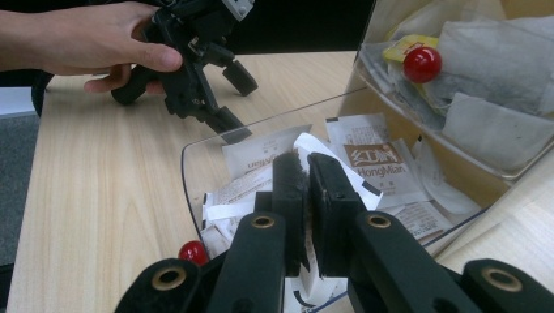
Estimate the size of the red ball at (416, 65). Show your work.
True size ≈ 1.6 cm
Opposite edges: (404, 65), (440, 65)
Apparent size = 440 − 404 = 36 px
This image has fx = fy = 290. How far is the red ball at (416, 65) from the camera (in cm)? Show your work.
Distance = focal length × true size ÷ apparent size = 290 × 1.6 ÷ 36 = 12.9 cm
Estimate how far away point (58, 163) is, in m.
0.23
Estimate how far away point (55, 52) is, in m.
0.22
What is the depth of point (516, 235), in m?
0.25
